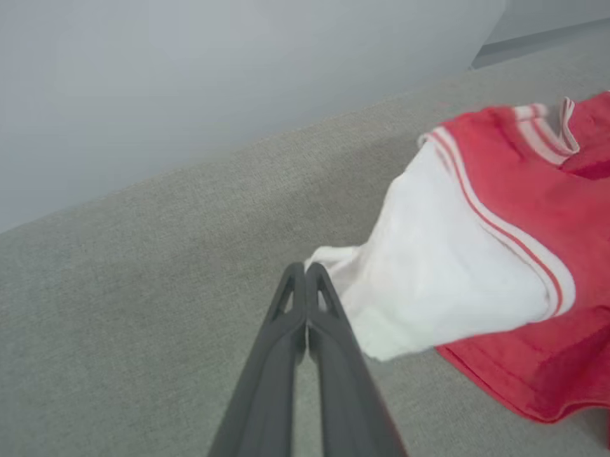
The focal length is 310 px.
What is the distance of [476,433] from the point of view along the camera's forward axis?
0.203 m

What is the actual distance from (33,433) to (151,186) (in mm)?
188

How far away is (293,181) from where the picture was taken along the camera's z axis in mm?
267

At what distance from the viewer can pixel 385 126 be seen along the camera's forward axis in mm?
293

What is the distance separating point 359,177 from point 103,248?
214 millimetres

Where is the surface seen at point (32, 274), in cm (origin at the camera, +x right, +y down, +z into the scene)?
(-20.9, 3.6, 23.7)

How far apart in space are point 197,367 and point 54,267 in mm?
138

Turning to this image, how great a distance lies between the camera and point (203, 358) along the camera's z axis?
216 mm

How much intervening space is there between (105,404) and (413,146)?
311 mm

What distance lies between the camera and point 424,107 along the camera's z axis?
0.305 m

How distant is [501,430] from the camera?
20.4 centimetres

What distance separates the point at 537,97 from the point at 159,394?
17.19 inches

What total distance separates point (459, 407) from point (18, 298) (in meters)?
0.326

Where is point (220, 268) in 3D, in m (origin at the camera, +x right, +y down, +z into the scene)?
(-0.064, 0.030, 0.238)

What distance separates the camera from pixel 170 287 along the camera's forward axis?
0.763ft

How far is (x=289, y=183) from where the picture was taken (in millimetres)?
266

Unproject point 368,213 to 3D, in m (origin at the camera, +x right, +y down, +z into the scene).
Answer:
(0.052, -0.012, 0.256)

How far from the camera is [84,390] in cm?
20.9
